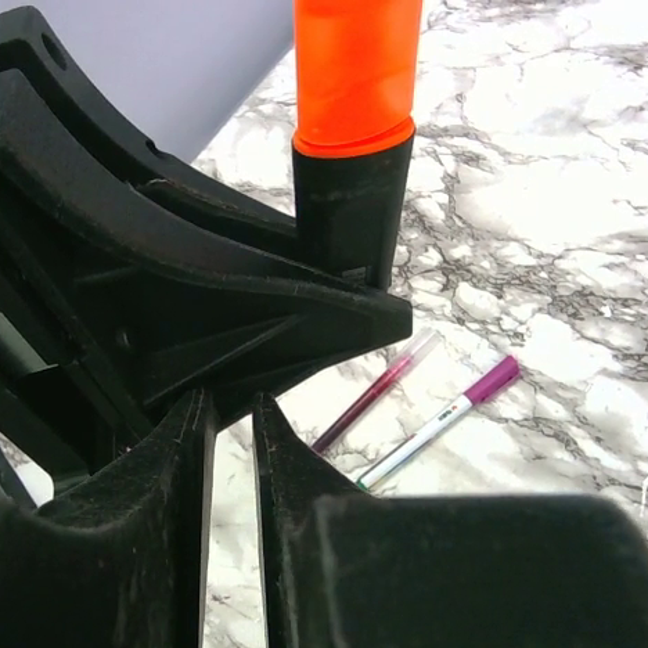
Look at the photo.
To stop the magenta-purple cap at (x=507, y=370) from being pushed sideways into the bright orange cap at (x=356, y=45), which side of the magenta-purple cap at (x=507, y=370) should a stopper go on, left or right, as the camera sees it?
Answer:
left
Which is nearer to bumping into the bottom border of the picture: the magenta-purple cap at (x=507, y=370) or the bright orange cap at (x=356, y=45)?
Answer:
the magenta-purple cap
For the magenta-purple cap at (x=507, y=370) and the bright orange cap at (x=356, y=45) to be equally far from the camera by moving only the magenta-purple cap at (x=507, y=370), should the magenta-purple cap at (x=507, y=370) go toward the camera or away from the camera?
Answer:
toward the camera
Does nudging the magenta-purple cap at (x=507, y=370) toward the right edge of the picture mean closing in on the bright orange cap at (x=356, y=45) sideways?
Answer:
no
